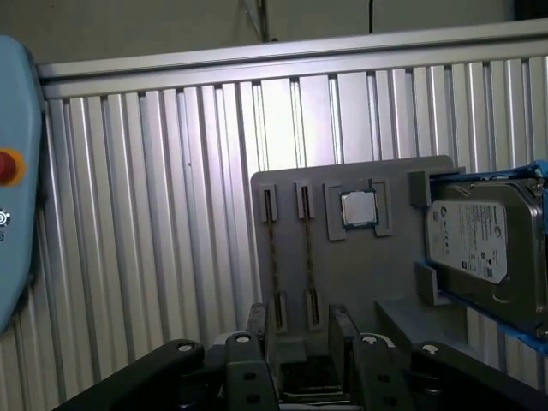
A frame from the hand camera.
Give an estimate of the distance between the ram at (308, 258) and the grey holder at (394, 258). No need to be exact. 0.09 m
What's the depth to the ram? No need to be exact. 0.34 m
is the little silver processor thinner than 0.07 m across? yes
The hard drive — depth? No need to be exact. 0.25 m
